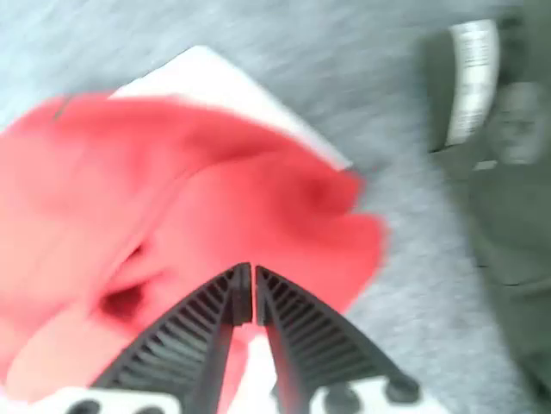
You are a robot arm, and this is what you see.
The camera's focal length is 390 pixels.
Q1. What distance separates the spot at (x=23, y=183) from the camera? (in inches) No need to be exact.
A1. Somewhere near 6 inches.

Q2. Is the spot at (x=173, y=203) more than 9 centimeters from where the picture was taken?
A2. yes

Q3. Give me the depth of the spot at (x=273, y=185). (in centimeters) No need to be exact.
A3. It's about 14 centimeters away.

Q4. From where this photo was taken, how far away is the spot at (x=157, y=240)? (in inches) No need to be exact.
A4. Depth: 6 inches.

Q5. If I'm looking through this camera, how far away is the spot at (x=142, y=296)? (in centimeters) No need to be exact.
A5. The depth is 16 centimeters.

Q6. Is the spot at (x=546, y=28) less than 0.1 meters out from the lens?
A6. no

